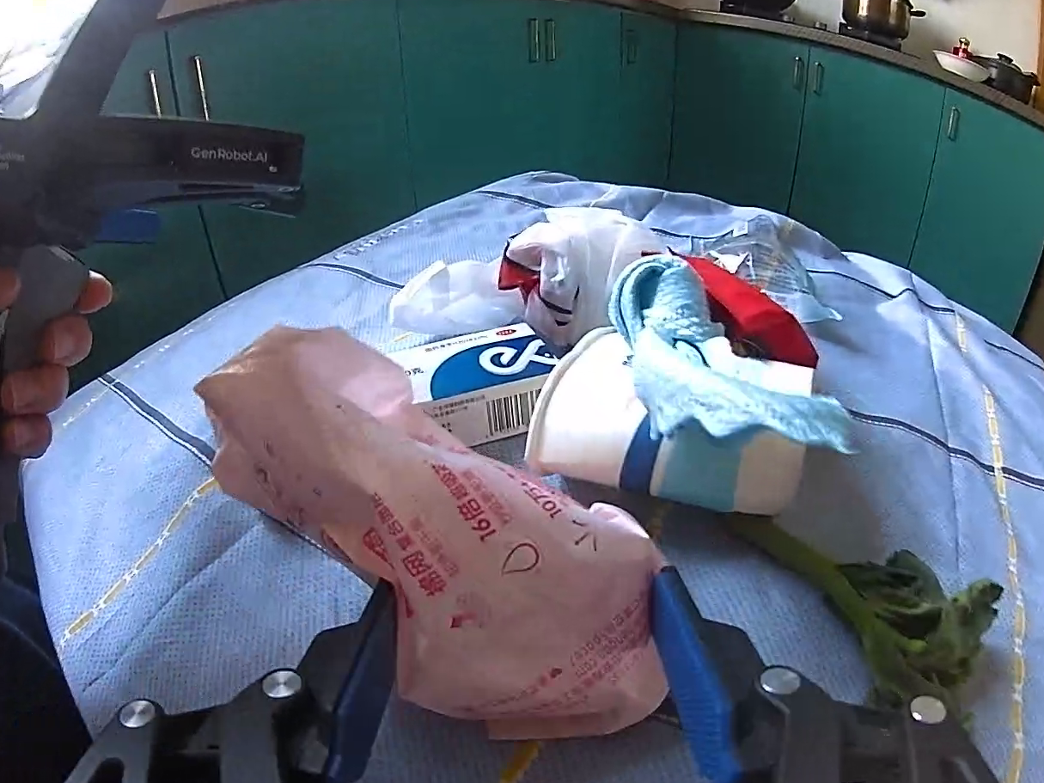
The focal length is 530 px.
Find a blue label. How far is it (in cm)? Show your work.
Location: (524, 356)
Edges: (431, 378), (550, 349)
Size in pixels = sqrt((550 - 431)**2 + (378 - 349)**2) = 122 px
Physical size ~ 5.2 cm
Depth = focal length * physical size / size in pixels = 530 * 5.2 / 122 = 22.6 cm
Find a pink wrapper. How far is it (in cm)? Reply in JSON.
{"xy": [524, 627], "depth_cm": 10.9}
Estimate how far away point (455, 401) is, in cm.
20.1
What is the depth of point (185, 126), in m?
0.110
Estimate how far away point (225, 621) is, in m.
0.149
